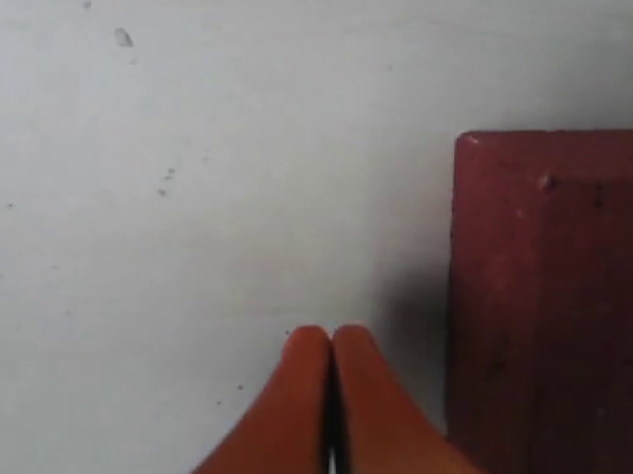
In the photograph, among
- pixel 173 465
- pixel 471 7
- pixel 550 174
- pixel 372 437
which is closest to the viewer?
pixel 372 437

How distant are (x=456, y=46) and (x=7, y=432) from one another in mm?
144

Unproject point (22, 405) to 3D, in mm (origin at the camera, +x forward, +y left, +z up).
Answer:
(160, 72, -41)

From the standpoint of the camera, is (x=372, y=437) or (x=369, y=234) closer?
(x=372, y=437)

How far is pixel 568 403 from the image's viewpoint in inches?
4.17

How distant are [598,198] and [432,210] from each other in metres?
0.057

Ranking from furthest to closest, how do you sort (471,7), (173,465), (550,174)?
(173,465) → (471,7) → (550,174)

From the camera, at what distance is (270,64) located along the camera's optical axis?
14.4cm

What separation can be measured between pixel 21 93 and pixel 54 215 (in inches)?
1.11

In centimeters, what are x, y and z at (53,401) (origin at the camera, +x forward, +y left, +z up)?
(16.0, 6.5, -4.0)

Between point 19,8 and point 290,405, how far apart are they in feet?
0.347

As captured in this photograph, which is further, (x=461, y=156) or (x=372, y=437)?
(x=461, y=156)

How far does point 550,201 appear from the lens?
10.0 cm

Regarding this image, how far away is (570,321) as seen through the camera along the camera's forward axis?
10.4 centimetres

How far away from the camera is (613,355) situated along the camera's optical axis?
106 mm

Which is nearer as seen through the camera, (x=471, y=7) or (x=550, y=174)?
(x=550, y=174)

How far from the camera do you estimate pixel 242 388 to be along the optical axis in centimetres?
16.4

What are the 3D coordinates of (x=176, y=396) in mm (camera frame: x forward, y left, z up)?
(163, 35, -40)

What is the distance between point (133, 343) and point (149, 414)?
20mm

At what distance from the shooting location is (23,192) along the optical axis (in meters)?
0.146

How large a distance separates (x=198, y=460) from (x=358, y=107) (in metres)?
0.099

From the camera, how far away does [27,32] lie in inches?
5.42

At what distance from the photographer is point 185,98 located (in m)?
0.144
